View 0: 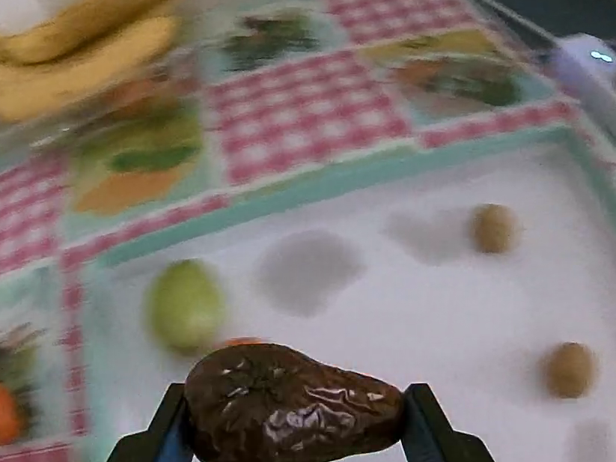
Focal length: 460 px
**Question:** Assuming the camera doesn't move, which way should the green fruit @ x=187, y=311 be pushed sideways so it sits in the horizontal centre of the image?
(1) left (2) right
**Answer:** (2) right

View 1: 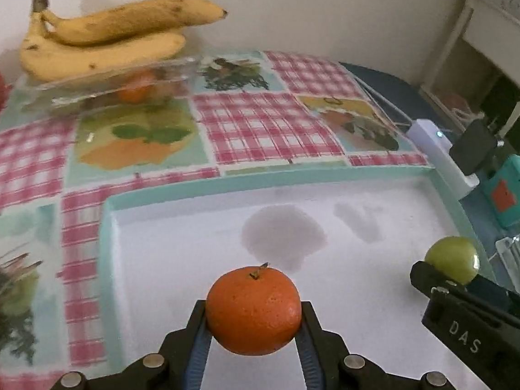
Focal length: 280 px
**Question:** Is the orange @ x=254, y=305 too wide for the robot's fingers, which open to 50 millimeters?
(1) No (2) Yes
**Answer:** (1) No

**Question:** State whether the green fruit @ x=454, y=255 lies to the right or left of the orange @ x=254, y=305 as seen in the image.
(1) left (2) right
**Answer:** (2) right

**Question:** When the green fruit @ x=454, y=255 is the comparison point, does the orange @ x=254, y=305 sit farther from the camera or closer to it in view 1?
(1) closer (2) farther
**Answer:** (1) closer

